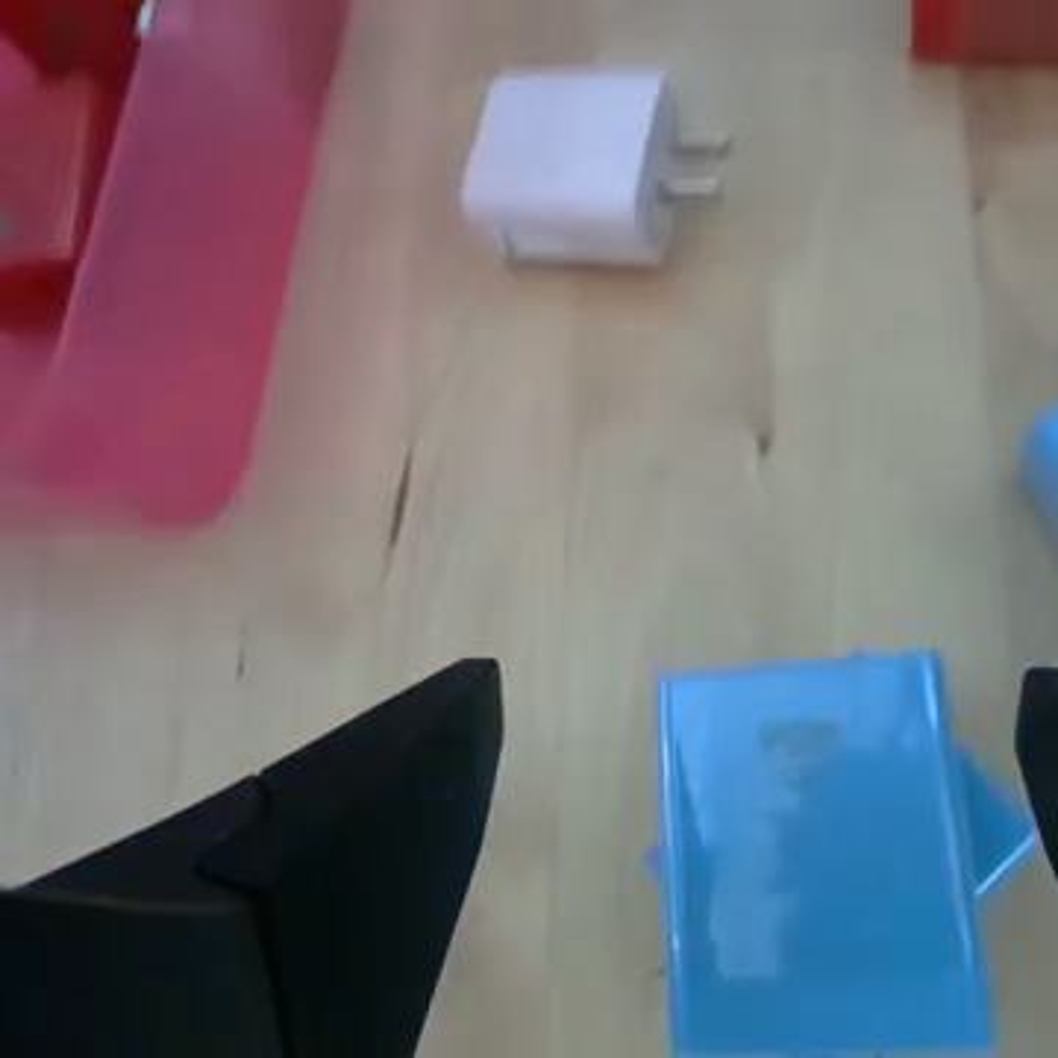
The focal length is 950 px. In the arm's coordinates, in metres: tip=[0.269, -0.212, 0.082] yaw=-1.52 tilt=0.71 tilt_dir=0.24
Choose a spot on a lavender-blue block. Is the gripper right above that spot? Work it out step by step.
Lavender-blue block: pixel (821, 853)
Spot straight below the gripper: (773, 743)
Gap right in the picture ≈ 0.006 m
Gap up in the picture ≈ -0.015 m
Picture right, in the arm's axes = (cos(yaw), sin(yaw)) = (cos(-1.52), sin(-1.52)) = (0.051, -0.999)
Picture up, in the arm's axes = (-sin(yaw), cos(yaw)) = (0.999, 0.051)
Move = gap right * picture right + gap up * picture up = 0.006 * (0.051, -0.999) + (-0.015) * (0.999, 0.051) = (-0.015, -0.007) m
Target = tip + move = (0.269, -0.212) + (-0.015, -0.007) = (0.254, -0.219) m
Length of the move = sqrt((-0.015)^2 + (-0.007)^2) = 0.017 m
Lined up (within 0.02 m)? 0.017 < 0.02, so yes
